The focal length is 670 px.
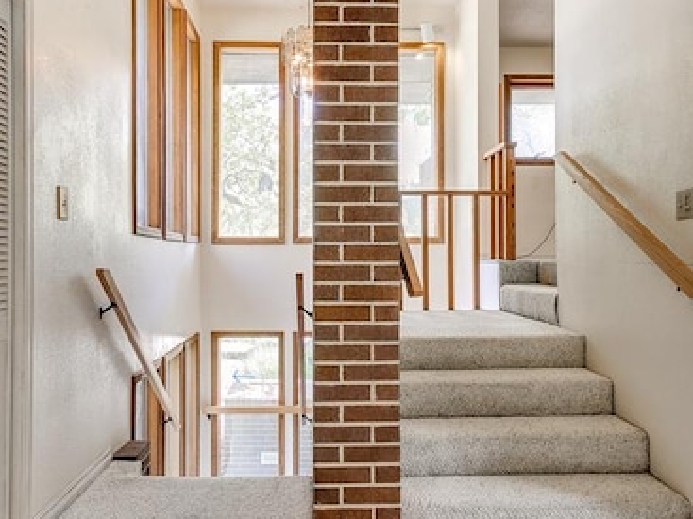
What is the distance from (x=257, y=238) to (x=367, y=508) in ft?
14.4

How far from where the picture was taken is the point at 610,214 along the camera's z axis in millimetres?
2901

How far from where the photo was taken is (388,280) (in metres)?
2.36

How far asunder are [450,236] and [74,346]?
114 inches

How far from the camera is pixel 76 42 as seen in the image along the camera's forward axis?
118 inches

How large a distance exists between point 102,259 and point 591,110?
263cm

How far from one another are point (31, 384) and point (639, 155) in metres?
2.65

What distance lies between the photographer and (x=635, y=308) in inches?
115

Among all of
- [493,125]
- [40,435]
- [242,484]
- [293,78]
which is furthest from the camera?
[493,125]

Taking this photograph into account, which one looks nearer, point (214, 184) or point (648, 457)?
point (648, 457)

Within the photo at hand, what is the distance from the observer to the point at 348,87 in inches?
92.1

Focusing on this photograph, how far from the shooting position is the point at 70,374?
9.75ft

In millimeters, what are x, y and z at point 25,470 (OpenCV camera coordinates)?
(-1186, 779, 2506)

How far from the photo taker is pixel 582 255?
3.53m

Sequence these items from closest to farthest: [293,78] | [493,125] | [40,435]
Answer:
[40,435] < [293,78] < [493,125]

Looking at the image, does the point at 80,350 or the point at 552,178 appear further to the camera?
the point at 552,178

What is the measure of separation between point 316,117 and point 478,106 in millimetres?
3712

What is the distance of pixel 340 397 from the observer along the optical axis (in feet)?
7.76

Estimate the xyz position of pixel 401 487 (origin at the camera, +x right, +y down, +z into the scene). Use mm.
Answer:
(206, 853, 2539)

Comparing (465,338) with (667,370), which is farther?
(465,338)

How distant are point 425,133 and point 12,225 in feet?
15.4

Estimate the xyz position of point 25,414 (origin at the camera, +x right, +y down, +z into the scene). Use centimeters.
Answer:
(-118, 57, 249)

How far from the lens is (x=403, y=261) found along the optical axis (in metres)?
2.89
